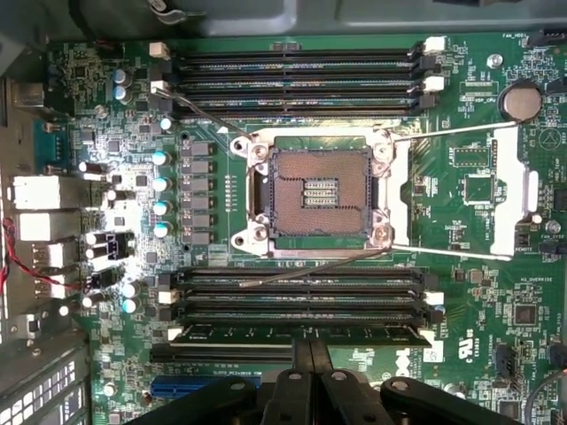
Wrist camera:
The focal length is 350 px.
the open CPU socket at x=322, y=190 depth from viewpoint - 20.5 centimeters.
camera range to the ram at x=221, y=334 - 19.4 centimeters.
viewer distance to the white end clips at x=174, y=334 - 19.5 centimeters.
